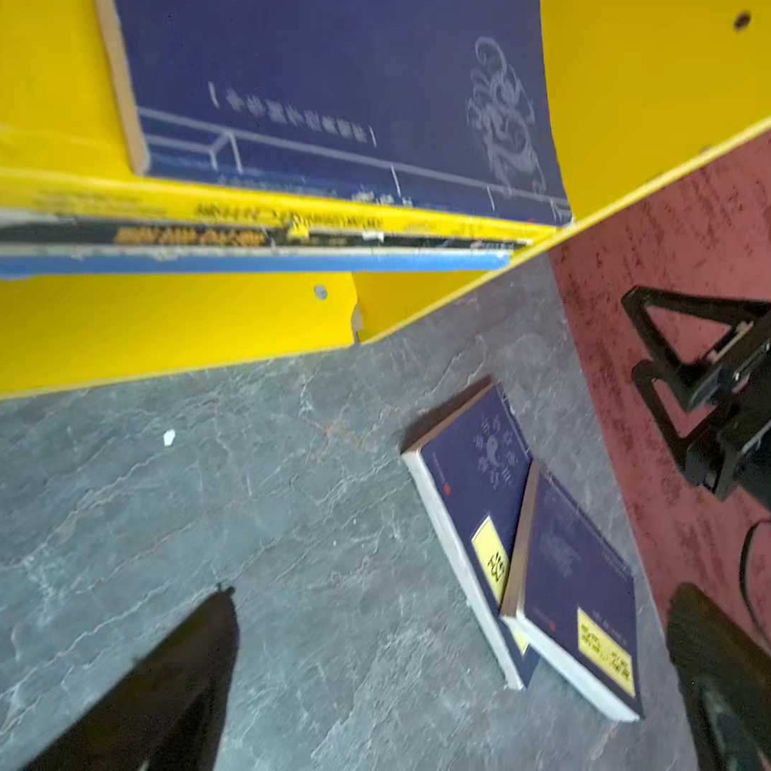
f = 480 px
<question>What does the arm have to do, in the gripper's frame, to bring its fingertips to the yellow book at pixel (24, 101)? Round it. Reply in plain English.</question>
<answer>The fingertips will meet the yellow book at pixel (24, 101) after a gripper-frame move of 3 in to the left, 3 in up and 1 in forward.</answer>
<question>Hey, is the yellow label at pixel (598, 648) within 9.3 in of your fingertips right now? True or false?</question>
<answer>false</answer>
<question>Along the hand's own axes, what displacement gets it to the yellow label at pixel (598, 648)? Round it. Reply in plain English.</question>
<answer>Measured from the fingertips in the end effector's frame, the yellow label at pixel (598, 648) lies 5 in to the right, 12 in down and 8 in forward.</answer>
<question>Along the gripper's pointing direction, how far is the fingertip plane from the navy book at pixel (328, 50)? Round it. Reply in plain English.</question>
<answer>The approach depth from the fingertips to the navy book at pixel (328, 50) is about 4 in.</answer>
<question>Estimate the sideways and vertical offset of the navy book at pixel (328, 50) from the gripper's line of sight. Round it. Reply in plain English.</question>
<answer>In the plane normal to the approach direction, the tool must move to align with the navy book at pixel (328, 50) by 1 in to the left and 4 in up.</answer>
